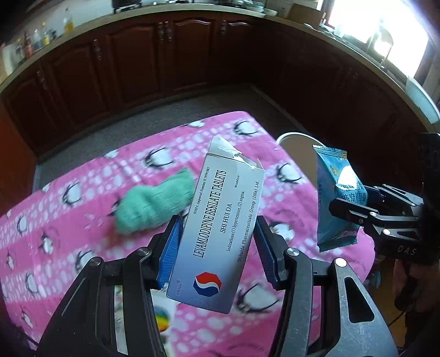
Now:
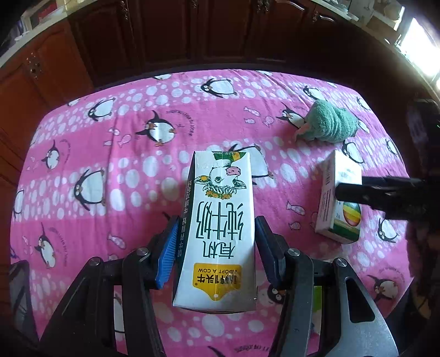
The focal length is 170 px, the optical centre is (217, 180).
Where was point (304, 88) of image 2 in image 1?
[147, 157]
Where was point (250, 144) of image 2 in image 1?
[88, 249]
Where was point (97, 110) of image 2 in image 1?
[20, 225]
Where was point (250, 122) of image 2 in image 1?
[88, 228]
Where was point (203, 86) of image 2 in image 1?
[63, 197]
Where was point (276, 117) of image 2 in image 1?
[106, 216]
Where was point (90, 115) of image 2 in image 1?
[18, 229]
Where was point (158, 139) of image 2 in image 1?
[47, 252]
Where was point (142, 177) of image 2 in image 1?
[47, 278]
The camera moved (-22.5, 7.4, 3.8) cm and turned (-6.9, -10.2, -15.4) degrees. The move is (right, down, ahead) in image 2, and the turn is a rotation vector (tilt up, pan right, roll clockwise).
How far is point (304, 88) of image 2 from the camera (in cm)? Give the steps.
Match in image 1: (147, 157)
Lens distortion: too large to triangulate
Estimated depth ≈ 26.4 cm
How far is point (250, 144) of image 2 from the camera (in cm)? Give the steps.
Match in image 1: (88, 249)
Lens distortion: too large to triangulate
Estimated depth ≈ 19.8 cm
